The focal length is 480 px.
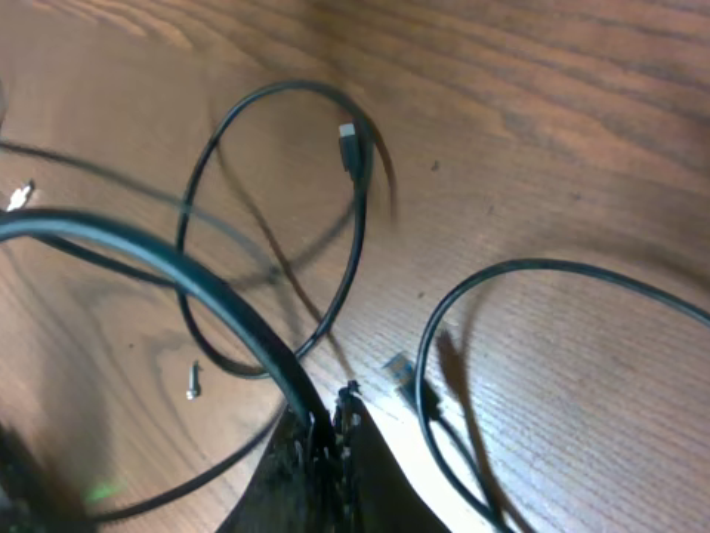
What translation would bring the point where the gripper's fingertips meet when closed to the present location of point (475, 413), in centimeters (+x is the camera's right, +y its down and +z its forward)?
(6.7, 3.8, 14.6)

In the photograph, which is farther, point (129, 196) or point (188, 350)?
point (129, 196)

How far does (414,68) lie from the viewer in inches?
10.60

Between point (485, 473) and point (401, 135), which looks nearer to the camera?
point (485, 473)

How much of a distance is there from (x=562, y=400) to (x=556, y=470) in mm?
31

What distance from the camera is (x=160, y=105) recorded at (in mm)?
360

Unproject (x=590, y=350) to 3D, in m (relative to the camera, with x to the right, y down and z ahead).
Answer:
(0.104, 0.037, 0.221)

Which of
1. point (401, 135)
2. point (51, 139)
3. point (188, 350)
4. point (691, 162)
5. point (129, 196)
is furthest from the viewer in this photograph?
point (51, 139)

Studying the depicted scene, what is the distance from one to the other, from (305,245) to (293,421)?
8.44 inches

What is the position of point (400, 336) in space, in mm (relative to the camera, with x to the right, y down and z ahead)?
(23, 38, 260)

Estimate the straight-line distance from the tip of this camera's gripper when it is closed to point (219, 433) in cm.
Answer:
24.1

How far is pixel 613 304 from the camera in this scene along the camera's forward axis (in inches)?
8.64

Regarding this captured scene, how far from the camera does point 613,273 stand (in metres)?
0.21

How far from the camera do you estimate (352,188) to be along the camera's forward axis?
0.28m

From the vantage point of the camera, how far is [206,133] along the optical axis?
0.34 m

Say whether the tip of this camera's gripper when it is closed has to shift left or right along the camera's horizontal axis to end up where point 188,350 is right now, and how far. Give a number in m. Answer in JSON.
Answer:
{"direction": "left", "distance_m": 0.108}

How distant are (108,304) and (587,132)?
1.138 feet

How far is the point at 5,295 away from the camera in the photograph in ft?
1.44

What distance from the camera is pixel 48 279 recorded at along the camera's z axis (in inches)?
16.11

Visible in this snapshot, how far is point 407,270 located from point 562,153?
0.305 ft

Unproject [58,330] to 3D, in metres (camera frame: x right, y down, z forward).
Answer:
(-0.259, 0.056, 0.396)

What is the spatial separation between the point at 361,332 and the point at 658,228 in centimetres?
14.7

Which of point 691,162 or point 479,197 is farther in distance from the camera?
point 479,197

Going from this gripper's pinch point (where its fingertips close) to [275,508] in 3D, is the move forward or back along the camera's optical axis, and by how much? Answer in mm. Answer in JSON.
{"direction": "back", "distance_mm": 37}

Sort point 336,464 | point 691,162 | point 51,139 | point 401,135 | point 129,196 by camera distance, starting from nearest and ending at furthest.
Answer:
point 336,464 → point 691,162 → point 401,135 → point 129,196 → point 51,139

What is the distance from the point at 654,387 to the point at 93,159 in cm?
41.9

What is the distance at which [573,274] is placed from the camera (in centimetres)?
22.7
